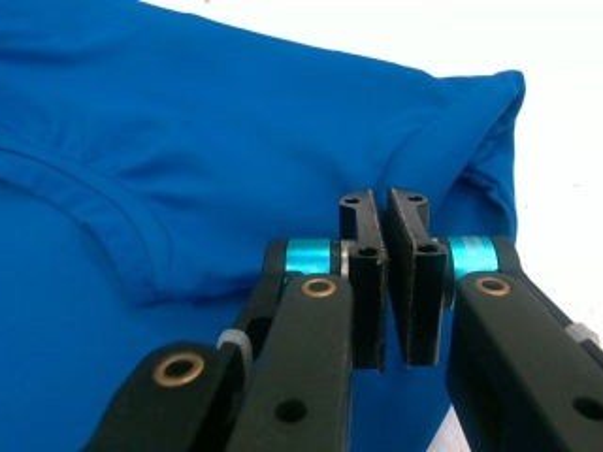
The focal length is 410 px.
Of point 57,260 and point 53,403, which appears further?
point 57,260

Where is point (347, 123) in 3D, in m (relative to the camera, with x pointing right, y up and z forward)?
(0.020, 0.044, 0.175)

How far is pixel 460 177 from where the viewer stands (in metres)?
0.141

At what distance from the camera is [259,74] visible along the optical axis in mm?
197

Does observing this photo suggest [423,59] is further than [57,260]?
Yes

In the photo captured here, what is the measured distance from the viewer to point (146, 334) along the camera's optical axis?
0.129 metres

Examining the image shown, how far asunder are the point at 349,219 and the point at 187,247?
0.067 meters

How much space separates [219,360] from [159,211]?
0.397ft

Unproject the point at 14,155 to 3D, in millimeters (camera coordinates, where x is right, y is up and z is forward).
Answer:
(-132, 33, 200)

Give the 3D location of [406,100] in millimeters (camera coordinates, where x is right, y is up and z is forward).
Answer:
(45, 54, 174)

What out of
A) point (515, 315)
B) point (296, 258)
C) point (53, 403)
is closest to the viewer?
point (515, 315)

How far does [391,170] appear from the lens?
151 mm

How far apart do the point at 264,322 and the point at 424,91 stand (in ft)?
0.449

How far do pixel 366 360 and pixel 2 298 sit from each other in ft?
0.474

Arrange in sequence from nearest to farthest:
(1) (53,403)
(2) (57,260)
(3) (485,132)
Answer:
(1) (53,403) → (3) (485,132) → (2) (57,260)

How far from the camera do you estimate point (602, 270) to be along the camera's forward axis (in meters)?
0.120

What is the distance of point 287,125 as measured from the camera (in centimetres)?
17.9

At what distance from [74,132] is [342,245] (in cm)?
17.0

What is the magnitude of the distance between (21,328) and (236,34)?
160 millimetres

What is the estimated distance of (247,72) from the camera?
19.9 cm

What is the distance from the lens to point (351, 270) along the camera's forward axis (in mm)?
85

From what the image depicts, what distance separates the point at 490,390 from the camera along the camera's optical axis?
61 mm

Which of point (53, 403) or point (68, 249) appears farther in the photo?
point (68, 249)
